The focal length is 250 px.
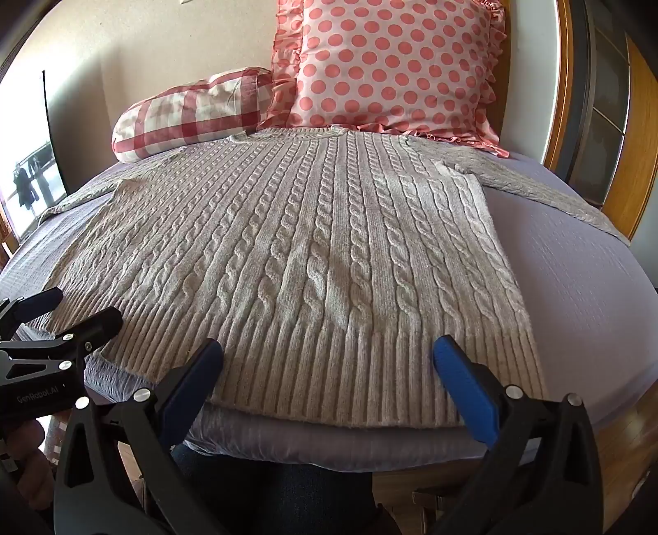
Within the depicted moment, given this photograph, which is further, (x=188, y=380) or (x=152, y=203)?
(x=152, y=203)

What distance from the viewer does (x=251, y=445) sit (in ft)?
0.271

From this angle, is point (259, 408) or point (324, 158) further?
point (324, 158)

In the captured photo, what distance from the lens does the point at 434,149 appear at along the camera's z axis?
1.102 feet

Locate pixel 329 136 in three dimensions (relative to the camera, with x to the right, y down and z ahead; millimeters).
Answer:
(2, -220, 386)

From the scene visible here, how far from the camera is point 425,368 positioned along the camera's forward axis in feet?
0.331

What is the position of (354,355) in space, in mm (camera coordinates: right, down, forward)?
(12, 39, 108)

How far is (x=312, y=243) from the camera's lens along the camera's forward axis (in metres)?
0.167

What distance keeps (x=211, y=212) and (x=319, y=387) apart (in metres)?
0.177

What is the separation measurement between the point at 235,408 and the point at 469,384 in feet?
0.302

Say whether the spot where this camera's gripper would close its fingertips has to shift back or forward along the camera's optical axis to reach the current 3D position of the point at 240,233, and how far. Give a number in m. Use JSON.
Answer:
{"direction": "forward", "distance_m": 0.049}

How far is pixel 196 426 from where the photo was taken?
85 mm

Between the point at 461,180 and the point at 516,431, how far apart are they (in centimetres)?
23.4

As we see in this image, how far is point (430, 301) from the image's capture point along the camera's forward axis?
0.128m

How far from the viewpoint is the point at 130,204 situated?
0.239 meters

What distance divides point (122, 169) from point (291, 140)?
1.308ft

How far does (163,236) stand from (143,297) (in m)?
0.070

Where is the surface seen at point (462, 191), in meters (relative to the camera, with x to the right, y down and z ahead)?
(0.128, -0.072, 0.209)

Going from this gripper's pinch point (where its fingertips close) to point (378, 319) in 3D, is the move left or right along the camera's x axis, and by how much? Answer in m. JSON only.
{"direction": "right", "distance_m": 0.024}

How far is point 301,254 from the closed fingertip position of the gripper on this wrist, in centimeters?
5.7

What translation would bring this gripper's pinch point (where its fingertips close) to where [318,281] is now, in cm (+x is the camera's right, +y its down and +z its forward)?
(-0.6, -2.9, 1.1)

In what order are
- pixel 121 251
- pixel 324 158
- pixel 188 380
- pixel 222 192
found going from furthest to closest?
pixel 324 158 → pixel 222 192 → pixel 121 251 → pixel 188 380

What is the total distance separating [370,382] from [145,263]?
17.4 centimetres

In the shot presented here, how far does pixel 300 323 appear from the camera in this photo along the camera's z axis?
120 millimetres

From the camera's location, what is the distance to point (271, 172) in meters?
0.267

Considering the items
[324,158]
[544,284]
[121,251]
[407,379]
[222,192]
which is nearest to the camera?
[407,379]
